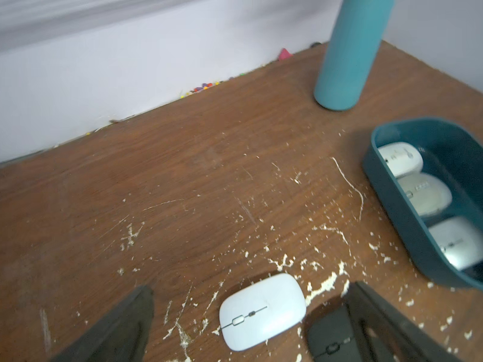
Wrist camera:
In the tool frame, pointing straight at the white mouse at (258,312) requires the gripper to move down.
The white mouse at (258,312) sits 19 centimeters from the gripper's fingertips.
